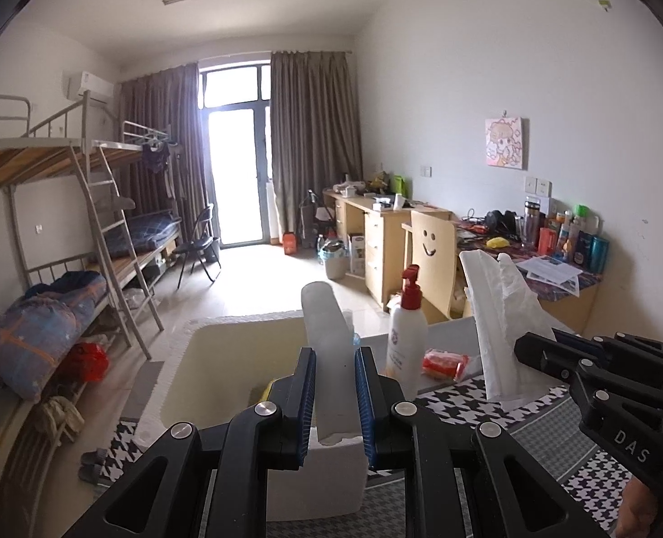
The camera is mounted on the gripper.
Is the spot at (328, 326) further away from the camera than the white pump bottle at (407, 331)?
Nope
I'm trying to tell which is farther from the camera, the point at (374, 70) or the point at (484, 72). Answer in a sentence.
From the camera's viewpoint, the farther of the point at (374, 70) and the point at (484, 72) is the point at (374, 70).
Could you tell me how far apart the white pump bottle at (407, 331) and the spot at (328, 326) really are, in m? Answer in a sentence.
Between the white pump bottle at (407, 331) and the spot at (328, 326), the distance is 0.21m.
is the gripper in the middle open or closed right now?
mostly closed, around a white object
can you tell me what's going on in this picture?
a black gripper holds a white object over a white foam box in a dorm-like room with bunk beds, desks and a bright glass door, while another gripper on the right holds something white and thin.
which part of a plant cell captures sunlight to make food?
the chloroplast
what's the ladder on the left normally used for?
it's used for climbing up to the top bunk.
